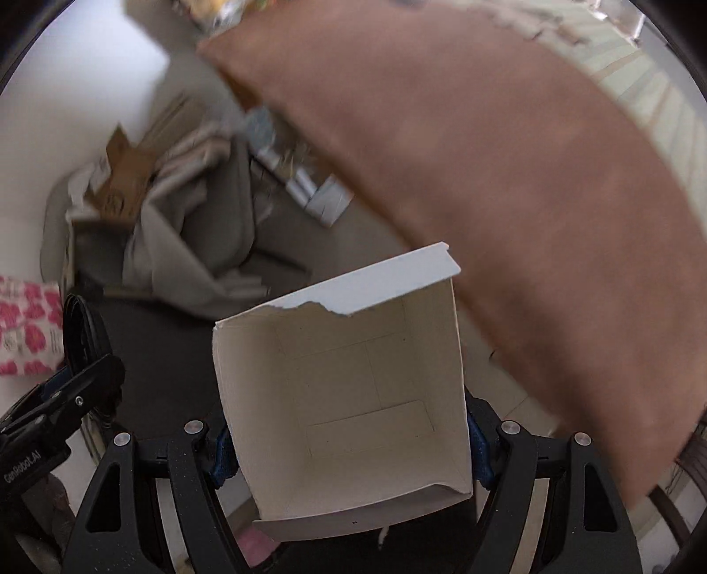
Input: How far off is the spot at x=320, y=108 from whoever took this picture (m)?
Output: About 0.198 m.
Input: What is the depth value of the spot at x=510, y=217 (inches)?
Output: The camera is 6.2 in from the spot at x=510, y=217.
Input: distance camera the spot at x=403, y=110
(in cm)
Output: I'd say 18.0 cm.
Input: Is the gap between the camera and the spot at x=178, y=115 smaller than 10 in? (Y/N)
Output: N
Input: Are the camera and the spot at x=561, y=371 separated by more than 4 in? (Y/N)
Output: Y
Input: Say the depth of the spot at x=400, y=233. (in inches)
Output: It's roughly 7.5 in from the lens.
